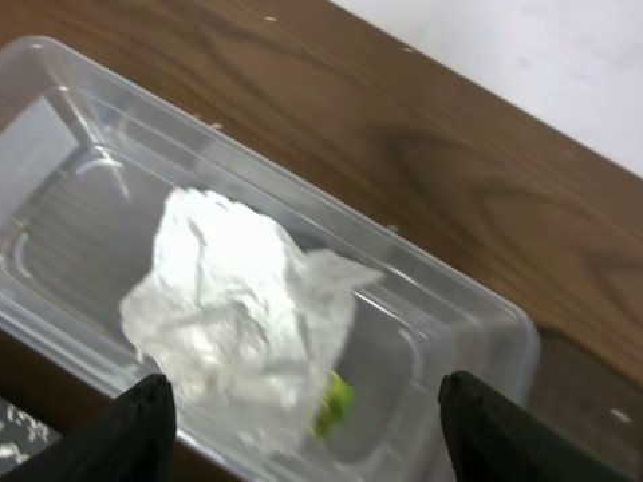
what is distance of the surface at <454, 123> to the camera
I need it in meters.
0.387 meters
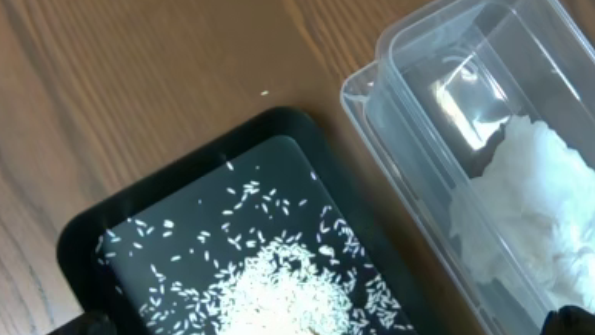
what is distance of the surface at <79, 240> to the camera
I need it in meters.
0.347 meters
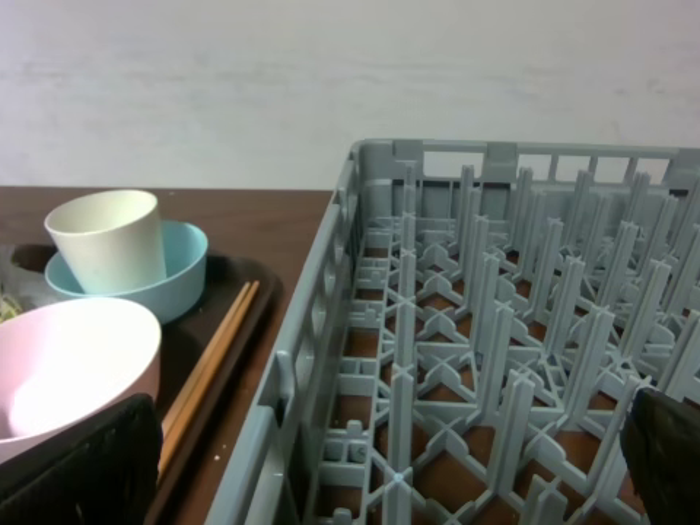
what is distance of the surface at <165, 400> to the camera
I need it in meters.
0.320 meters
